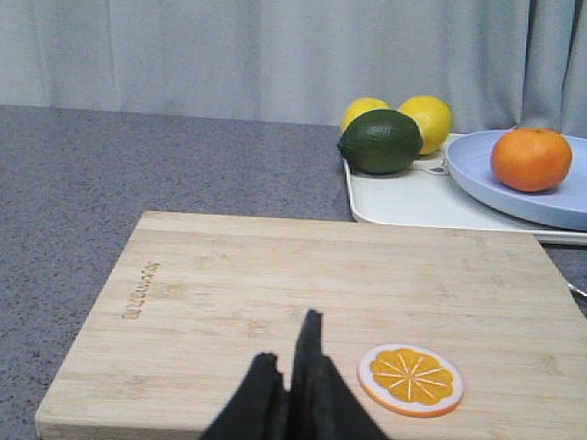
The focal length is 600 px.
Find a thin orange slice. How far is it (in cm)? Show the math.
Location: (413, 380)
Edges: (359, 365), (462, 396)
Size in pixels = √((462 − 359)² + (396 − 365)²) = 108 px
Physical size ≈ 5.8 cm
Distance = focal length × physical size ÷ size in pixels = 600 × 5.8 ÷ 108 = 32.2 cm
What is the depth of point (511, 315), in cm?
40.0
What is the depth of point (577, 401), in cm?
33.1
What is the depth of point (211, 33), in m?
0.735
